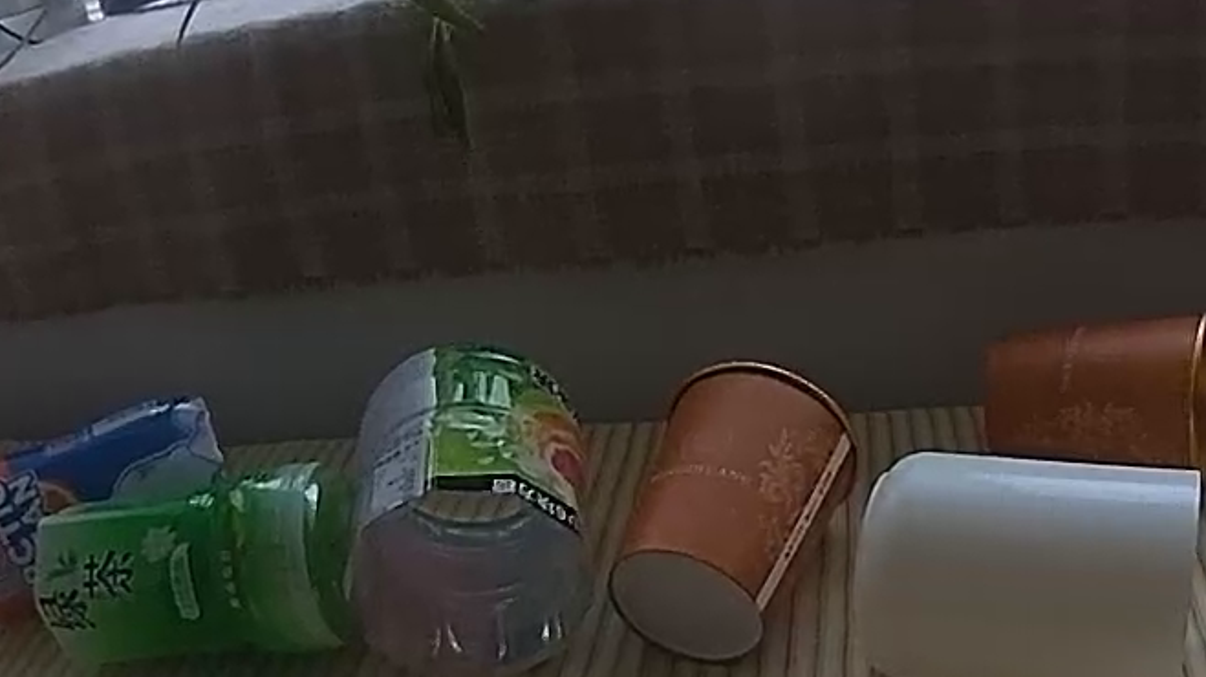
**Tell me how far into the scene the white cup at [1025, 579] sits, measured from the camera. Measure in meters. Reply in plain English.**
The white cup at [1025, 579] is at a depth of 0.304 m.

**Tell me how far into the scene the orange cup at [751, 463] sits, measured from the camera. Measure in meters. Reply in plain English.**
The orange cup at [751, 463] is at a depth of 0.369 m.

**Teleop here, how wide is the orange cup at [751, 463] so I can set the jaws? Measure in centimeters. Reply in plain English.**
From the image, the width of the orange cup at [751, 463] is estimated at 5.7 cm.

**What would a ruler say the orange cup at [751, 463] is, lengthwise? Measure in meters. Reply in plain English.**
Physically, the orange cup at [751, 463] is about 0.104 m in length.

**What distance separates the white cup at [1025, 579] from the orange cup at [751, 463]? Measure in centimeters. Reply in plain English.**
The segment joining the white cup at [1025, 579] and the orange cup at [751, 463] has a length of 10.4 cm.

